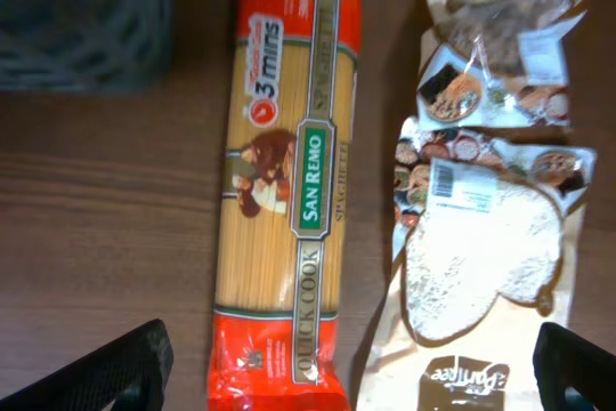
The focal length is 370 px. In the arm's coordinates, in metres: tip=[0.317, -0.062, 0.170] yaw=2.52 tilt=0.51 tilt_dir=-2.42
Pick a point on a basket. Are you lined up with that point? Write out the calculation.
Basket: at (89, 46)
Going straight down, the gripper lands at: (324, 272)
Error right in the image ≈ -0.119 m
Error up in the image ≈ 0.114 m
Image right, in the arm's axes = (cos(yaw), sin(yaw)) = (cos(2.52), sin(2.52)) = (-0.813, 0.582)
Image up, in the arm's axes = (-sin(yaw), cos(yaw)) = (-0.582, -0.813)
Move = error right × image right + error up × image up = -0.119 × (-0.813, 0.582) + 0.114 × (-0.582, -0.813) = (0.030, -0.162) m
New position = tip + move = (0.317, -0.062) + (0.030, -0.162) = (0.347, -0.224) m
Length of the move = √(0.030² + (-0.162)²) = 0.165 m
Lined up (within 0.02 m)? 0.165 ≥ 0.02, so no
